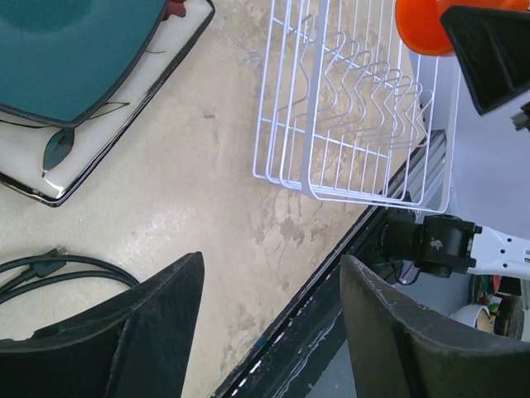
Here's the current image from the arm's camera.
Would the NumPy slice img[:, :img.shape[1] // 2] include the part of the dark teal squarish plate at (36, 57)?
yes

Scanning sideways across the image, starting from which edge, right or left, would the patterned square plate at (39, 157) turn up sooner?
left

